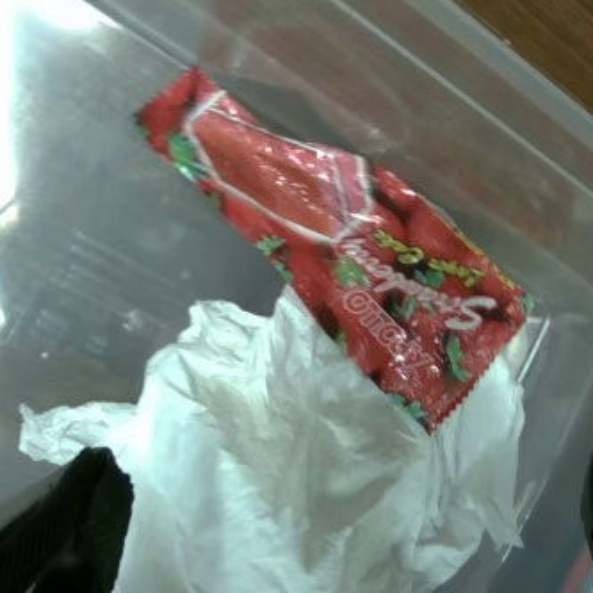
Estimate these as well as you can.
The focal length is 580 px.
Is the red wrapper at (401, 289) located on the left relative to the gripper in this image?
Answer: no
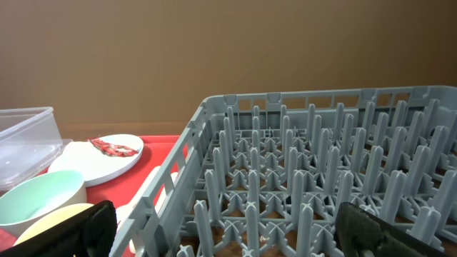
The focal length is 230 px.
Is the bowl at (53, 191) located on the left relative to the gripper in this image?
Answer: yes
